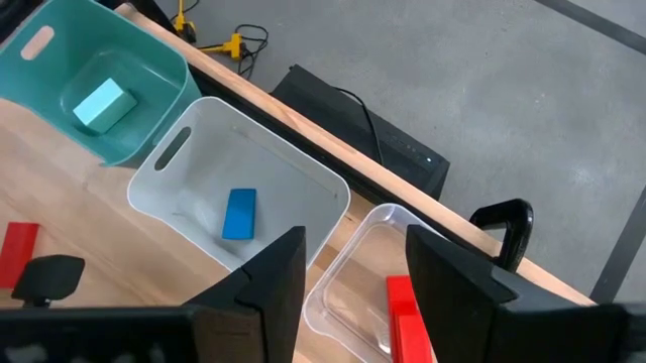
To center the gripper on the blue block at 240,206, go left or right?
Answer: left
To center the gripper on the light teal block at 108,102, go left or right?
Answer: left
To center the gripper on the white bin at 232,155, go left or right?
Answer: left
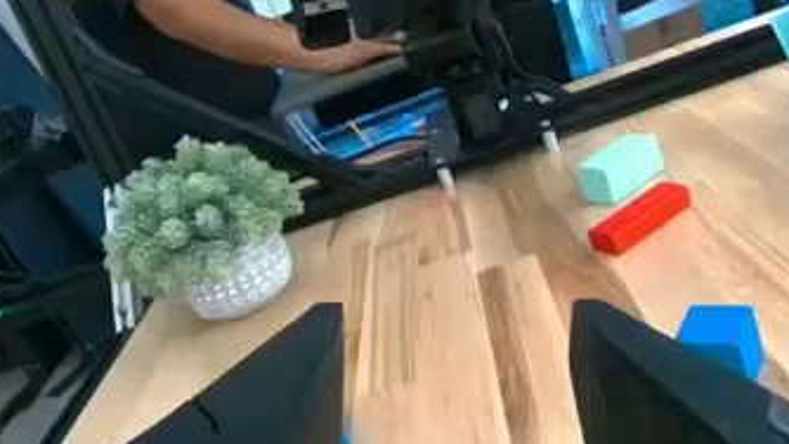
To center the gripper on the red bar at 660,201, go left or right?
Answer: right
To center the gripper on the blue block at 719,329, go left or right?
Answer: right
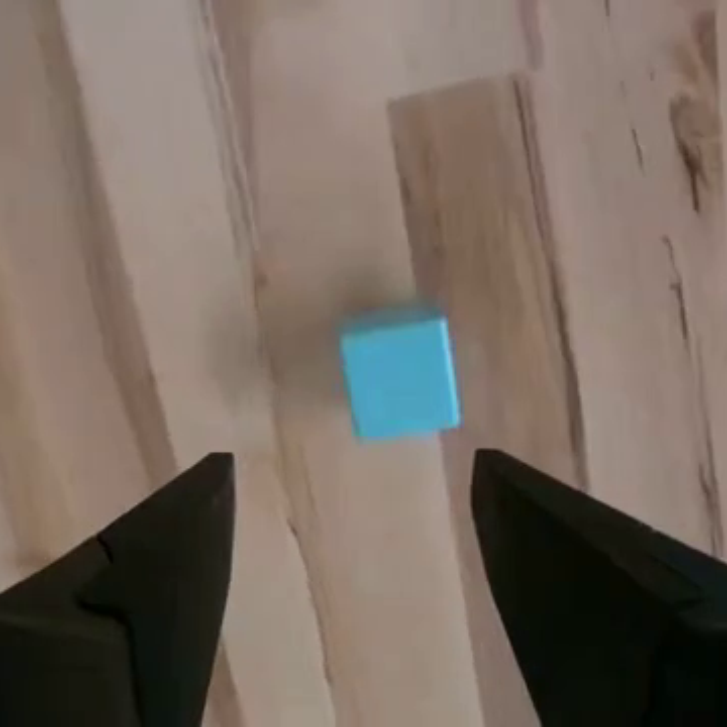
To center the gripper on the blue block, go left or right?
Answer: right
